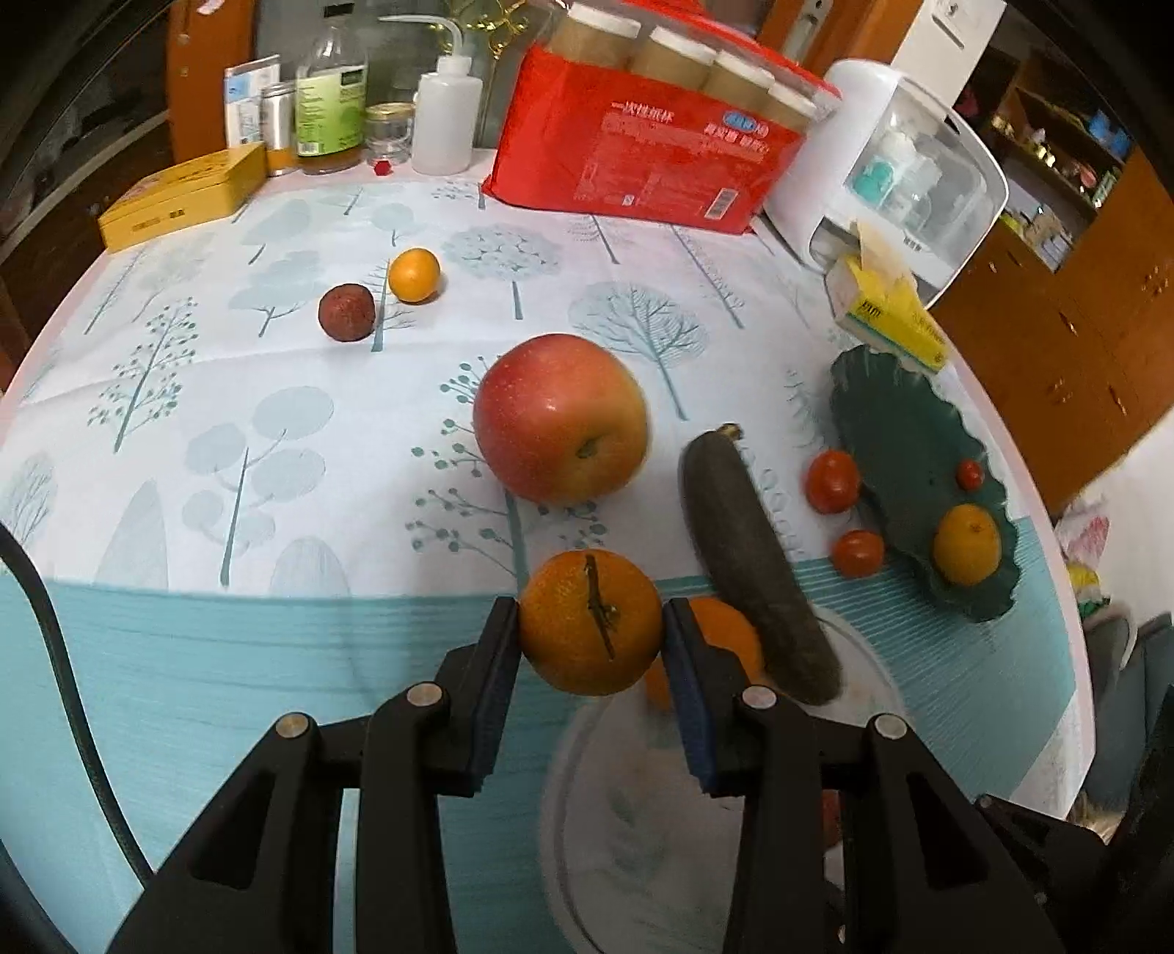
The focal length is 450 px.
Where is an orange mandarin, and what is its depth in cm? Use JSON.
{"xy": [591, 623], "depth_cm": 9.9}
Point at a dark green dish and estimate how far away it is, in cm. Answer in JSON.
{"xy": [902, 439], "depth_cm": 29.8}
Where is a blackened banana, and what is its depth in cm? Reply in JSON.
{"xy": [756, 565], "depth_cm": 17.4}
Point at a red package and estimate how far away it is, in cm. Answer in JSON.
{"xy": [646, 158], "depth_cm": 30.0}
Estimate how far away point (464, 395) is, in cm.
21.5
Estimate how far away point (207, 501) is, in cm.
15.2
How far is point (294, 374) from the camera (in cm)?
19.6
